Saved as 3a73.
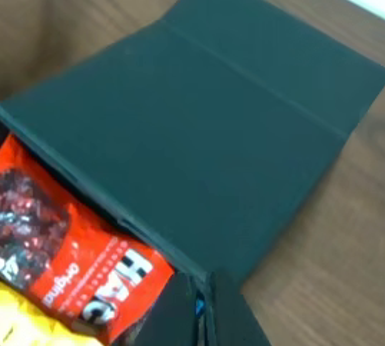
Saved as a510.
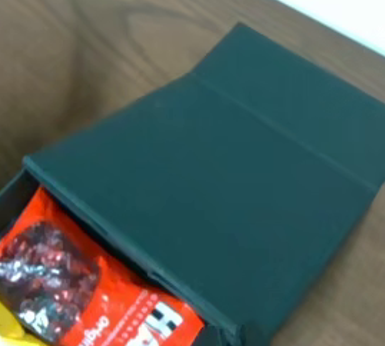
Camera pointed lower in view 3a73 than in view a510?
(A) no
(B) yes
B
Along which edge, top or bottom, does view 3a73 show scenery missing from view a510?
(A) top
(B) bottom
B
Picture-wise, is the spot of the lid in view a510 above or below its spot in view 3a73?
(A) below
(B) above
A
